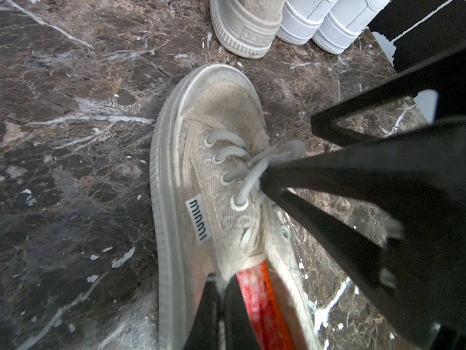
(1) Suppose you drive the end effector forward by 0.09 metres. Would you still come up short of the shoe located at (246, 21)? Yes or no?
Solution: Yes.
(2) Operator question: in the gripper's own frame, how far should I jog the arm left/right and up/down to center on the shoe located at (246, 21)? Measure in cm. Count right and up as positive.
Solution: [3.2, 12.6]
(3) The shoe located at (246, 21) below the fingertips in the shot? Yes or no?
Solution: No.
